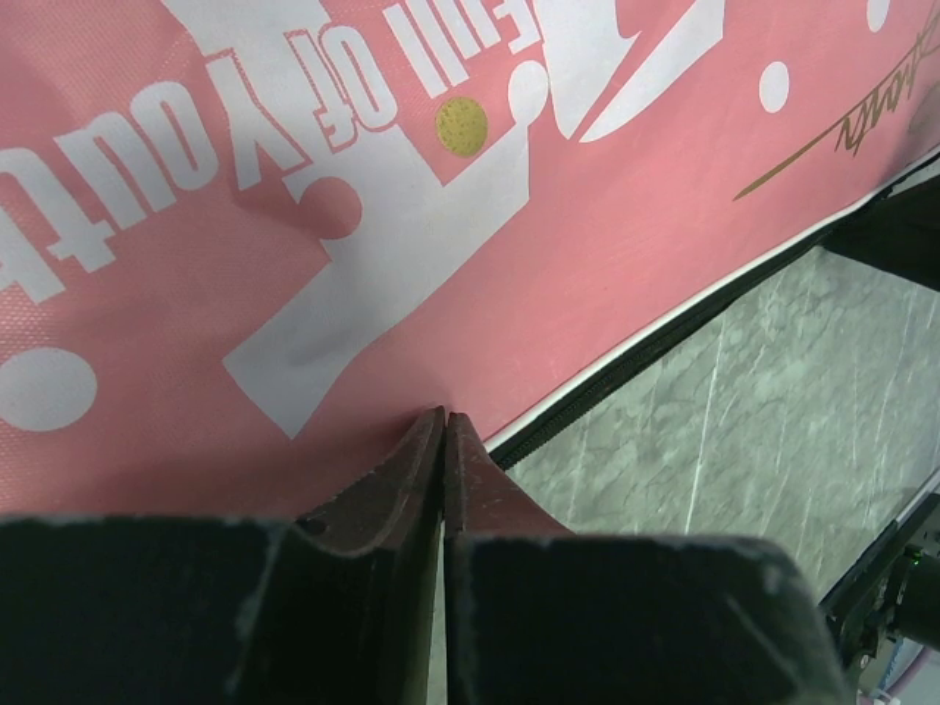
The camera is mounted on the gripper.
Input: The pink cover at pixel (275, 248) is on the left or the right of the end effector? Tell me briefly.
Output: Going by the photo, left.
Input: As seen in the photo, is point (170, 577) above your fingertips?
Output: No.
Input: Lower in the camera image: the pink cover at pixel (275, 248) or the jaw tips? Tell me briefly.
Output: The jaw tips are lower in the camera image.
